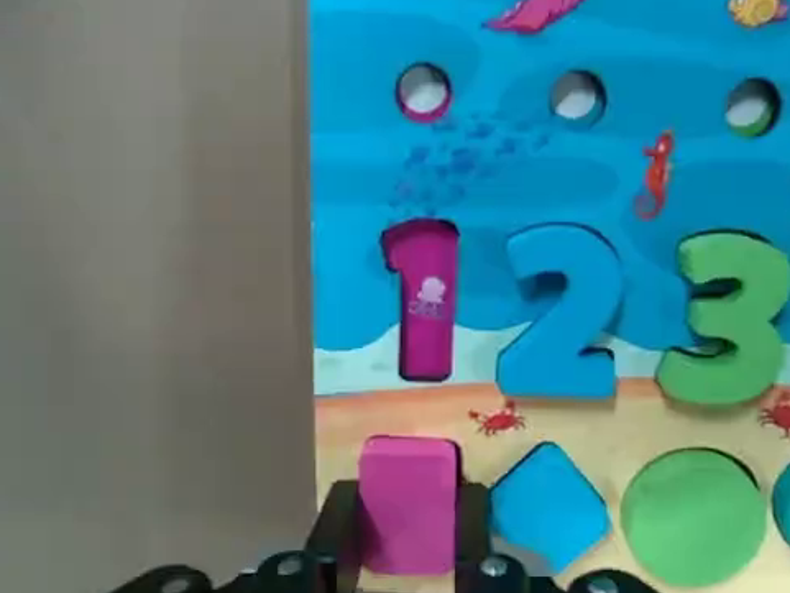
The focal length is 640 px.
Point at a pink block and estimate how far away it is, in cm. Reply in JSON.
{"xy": [408, 506], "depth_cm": 14.9}
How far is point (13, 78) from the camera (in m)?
0.140
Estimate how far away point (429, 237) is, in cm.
14.2
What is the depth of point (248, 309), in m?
0.152
